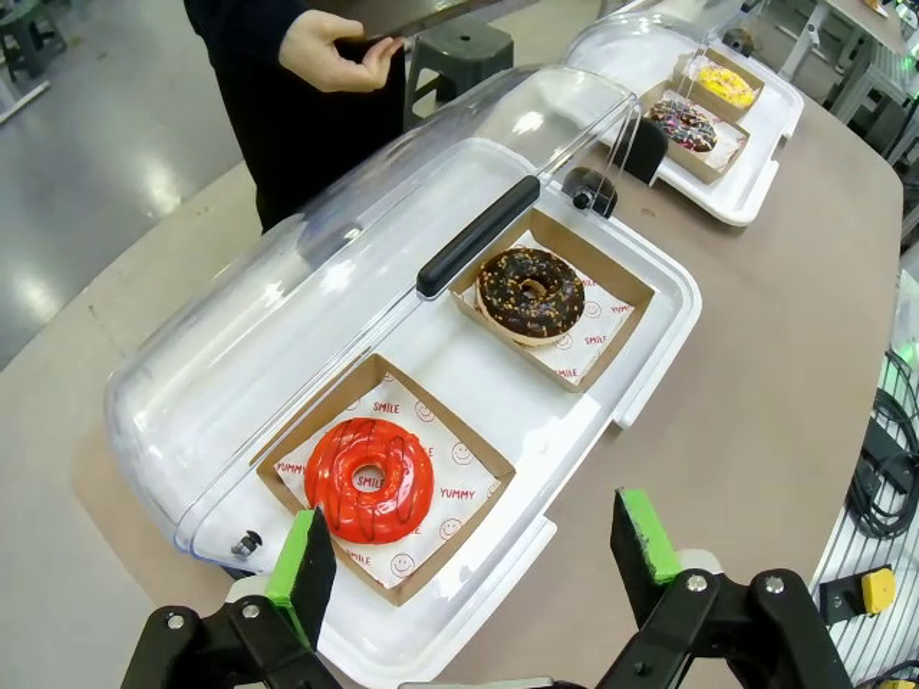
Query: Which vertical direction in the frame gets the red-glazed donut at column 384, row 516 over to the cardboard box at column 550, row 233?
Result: Up.
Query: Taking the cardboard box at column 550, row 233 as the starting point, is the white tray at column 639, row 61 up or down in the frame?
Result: Up.
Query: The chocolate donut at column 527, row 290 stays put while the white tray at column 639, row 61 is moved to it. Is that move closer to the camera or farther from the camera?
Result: Closer.
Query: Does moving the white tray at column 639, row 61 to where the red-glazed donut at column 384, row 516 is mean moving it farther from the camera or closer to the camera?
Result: Closer.
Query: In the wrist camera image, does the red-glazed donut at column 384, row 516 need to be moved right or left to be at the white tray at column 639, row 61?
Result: Right.
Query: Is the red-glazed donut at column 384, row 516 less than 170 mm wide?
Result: Yes.
